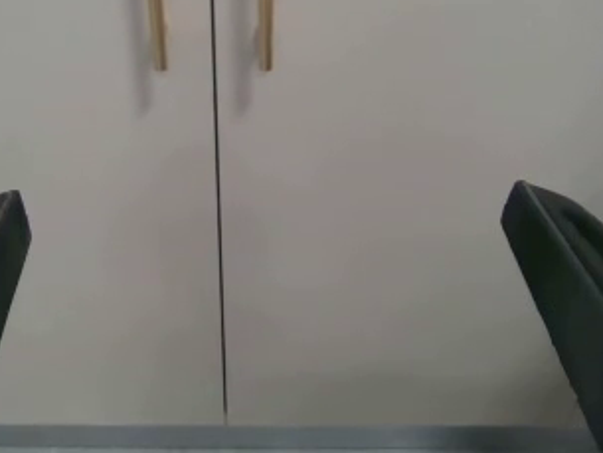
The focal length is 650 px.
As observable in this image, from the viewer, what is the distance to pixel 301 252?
2.108 feet

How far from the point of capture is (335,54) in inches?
20.74

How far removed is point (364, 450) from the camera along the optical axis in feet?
2.975

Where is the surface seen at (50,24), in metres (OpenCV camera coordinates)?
(-0.199, -0.160, 0.488)

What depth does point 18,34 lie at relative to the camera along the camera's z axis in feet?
1.606

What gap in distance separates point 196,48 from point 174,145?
91mm

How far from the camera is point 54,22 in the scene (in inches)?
19.20

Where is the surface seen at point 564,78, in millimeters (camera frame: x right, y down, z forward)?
(215, -123, 559)

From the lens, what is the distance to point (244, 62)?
524mm

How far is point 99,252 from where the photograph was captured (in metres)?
0.621

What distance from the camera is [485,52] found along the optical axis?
1.770ft

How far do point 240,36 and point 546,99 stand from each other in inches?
10.44

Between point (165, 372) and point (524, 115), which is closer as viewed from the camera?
point (524, 115)

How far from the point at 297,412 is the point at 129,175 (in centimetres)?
38.1

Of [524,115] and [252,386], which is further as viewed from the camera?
[252,386]

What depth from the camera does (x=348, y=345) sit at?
72.5 cm

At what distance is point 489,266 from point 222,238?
0.889 feet

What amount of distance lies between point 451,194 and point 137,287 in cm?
32.5

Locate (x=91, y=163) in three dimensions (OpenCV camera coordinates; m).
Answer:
(-0.191, -0.058, 0.564)

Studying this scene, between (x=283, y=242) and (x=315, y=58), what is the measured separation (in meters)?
0.187
